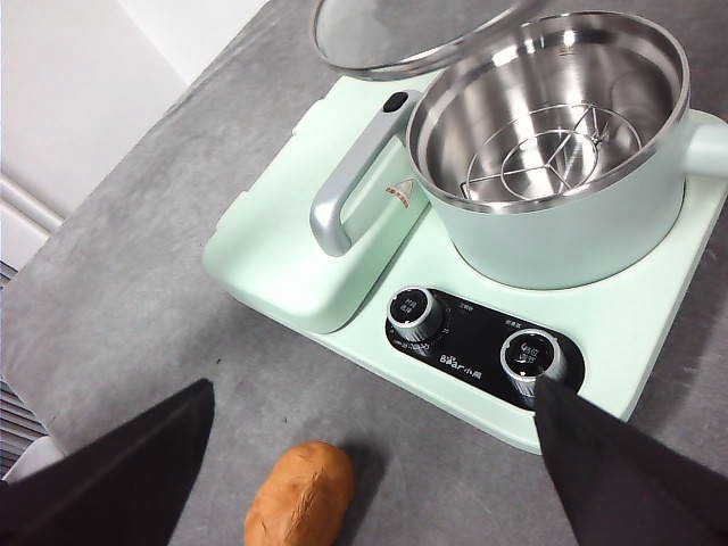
### Find x, y, z, in inches, such that the knob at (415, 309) is at the fingertip point plus (x, y, z) along the camera axes x right, y down, z forward.
(1.1, -0.2, 8.3)

### Please provide the x, y, z coordinates, in inches, of the potato in a frame centered at the closed fingertips of the gripper and aligned with the camera (x right, y down, z forward).
(-1.8, 4.5, 7.9)

